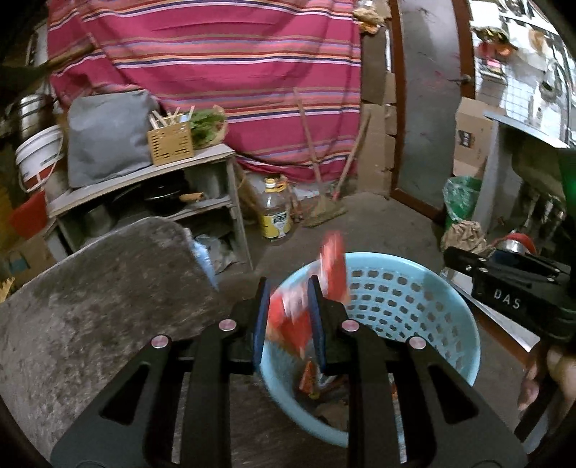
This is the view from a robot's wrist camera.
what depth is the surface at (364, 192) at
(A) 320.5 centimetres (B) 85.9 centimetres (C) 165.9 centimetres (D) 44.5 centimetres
C
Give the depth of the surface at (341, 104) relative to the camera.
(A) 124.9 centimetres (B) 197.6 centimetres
A
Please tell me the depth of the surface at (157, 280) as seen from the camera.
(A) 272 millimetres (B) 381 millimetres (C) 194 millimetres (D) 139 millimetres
A
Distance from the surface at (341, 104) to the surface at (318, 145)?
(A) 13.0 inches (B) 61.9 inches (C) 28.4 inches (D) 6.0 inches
A
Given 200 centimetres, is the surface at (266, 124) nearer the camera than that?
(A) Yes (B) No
A
